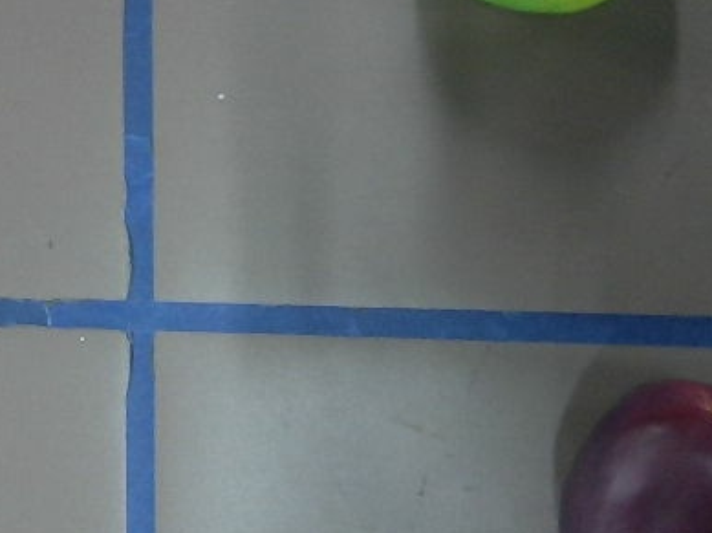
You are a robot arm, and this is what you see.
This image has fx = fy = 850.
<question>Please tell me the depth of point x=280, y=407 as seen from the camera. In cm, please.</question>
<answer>It's roughly 28.3 cm from the lens.</answer>
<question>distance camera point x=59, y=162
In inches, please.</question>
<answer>Roughly 11.1 in from the viewpoint.</answer>
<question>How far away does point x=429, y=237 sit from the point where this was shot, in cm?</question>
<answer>Approximately 27.6 cm.</answer>
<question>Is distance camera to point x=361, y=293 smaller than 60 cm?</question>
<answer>Yep</answer>
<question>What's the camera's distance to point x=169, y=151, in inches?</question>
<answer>Depth: 11.0 in.</answer>
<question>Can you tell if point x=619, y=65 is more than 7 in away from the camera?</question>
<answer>Yep</answer>
